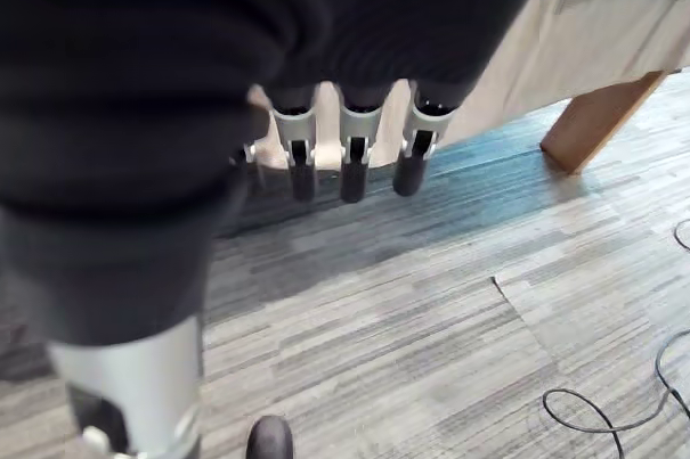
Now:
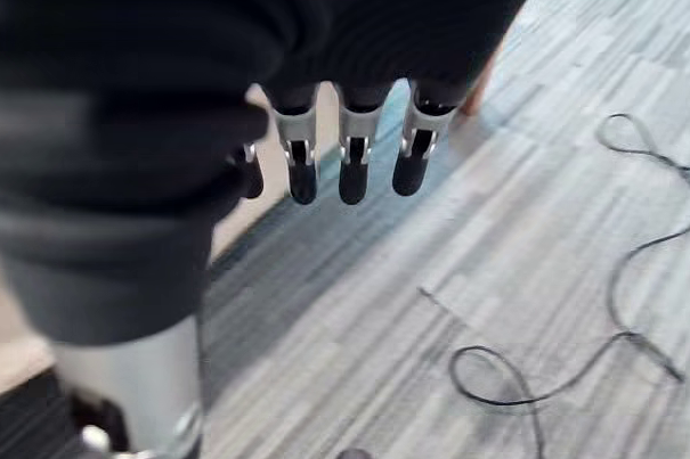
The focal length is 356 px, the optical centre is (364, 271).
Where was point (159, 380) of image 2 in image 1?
[136, 383]
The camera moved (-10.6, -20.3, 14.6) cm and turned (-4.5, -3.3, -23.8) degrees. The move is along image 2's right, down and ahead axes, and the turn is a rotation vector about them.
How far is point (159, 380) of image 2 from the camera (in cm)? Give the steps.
Same point in image 1: (136, 383)
Lens distortion: small
Corrected for the turn = (136, 383) rotated by (4.5, 3.3, 23.8) degrees = (147, 258)
Parallax in y = 258 − 380 = -122 px
Pixels from centre = 258 − 271 = -13 px
Depth = (focal length × move down − pixels from centre × move ahead) / parallax = (356 × (-20.3) − (-13) × 14.6) / (-122) = (-7226.8 − (-189.8)) / (-122) = -7037 / (-122) = 57.7 cm
